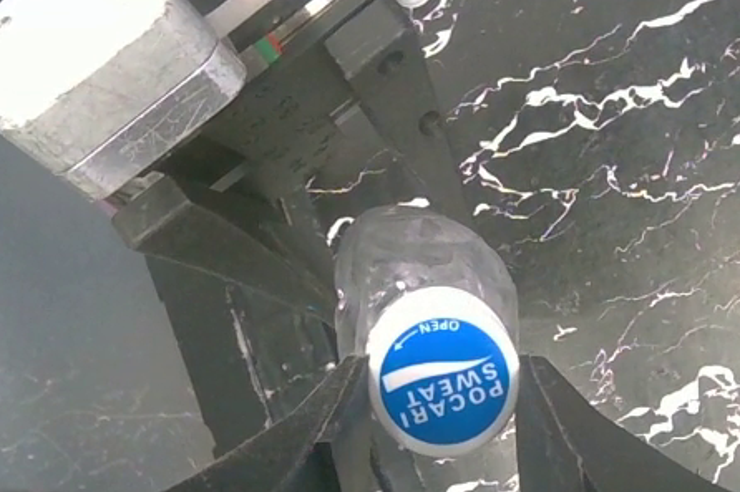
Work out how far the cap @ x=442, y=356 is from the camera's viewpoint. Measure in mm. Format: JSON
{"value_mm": 131}
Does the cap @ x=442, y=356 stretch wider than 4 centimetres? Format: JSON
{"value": false}
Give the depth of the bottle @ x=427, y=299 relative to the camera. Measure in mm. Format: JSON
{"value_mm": 135}
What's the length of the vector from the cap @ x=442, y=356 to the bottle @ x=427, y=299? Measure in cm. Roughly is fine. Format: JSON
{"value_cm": 1}
